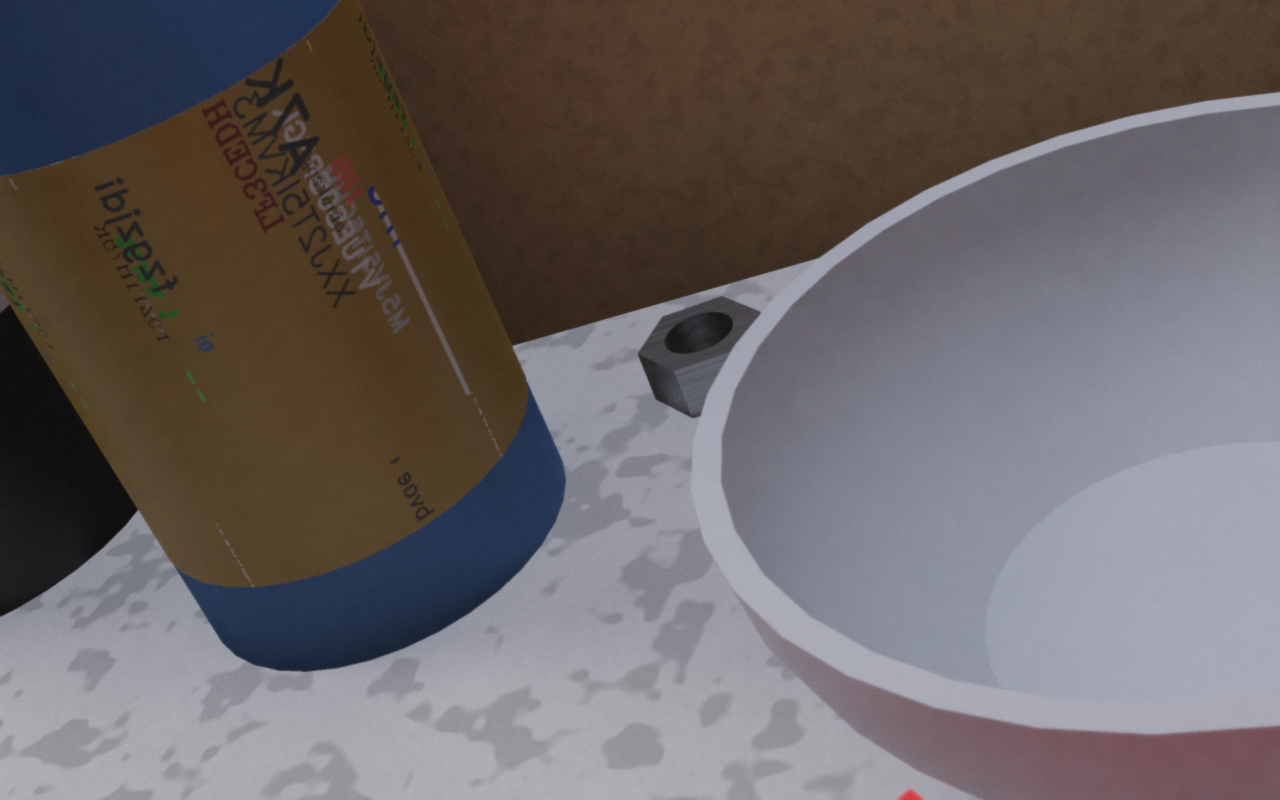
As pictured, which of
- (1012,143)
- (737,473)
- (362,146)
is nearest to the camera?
(737,473)

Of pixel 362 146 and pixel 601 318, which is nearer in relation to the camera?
pixel 362 146

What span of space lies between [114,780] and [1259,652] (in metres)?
0.138

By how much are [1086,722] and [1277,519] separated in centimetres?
6.7

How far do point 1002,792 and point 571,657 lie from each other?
0.079 m

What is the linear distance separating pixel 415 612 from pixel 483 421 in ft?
0.085

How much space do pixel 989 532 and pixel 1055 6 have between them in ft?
0.297

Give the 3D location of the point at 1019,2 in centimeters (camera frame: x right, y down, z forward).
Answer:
(5.4, -5.7, 24.0)

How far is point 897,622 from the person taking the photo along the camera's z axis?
0.174 meters

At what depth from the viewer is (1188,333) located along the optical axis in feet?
0.636

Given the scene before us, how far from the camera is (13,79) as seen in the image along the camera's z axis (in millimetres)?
173

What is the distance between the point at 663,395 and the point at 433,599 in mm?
48

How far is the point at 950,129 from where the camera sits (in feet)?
0.823

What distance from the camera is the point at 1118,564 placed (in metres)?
0.180

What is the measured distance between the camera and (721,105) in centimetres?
24.9

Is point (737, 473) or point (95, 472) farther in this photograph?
point (95, 472)

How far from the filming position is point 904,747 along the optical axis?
5.40 inches

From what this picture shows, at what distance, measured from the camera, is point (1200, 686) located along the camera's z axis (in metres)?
0.162

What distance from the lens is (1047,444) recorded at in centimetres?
19.4

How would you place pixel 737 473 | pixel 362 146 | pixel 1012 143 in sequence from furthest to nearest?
pixel 1012 143 → pixel 362 146 → pixel 737 473

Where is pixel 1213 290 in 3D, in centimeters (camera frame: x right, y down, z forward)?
(6.6, -1.3, 19.3)

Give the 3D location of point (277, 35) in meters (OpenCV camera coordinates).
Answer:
(-0.039, -0.040, 0.183)
